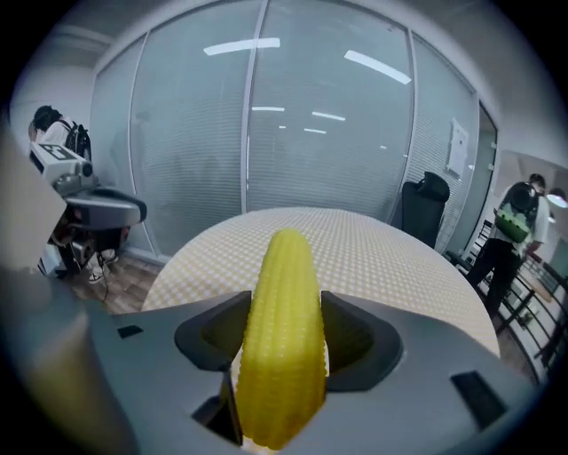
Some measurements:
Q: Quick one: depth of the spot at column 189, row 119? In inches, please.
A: about 23.9 in
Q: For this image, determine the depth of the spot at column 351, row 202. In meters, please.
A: about 0.852 m
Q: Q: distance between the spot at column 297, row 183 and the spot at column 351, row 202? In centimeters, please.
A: about 38.5 cm
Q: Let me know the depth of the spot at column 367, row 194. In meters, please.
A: about 0.820 m
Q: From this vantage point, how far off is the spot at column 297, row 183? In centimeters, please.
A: about 81.0 cm
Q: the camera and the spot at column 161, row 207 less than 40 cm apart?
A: no
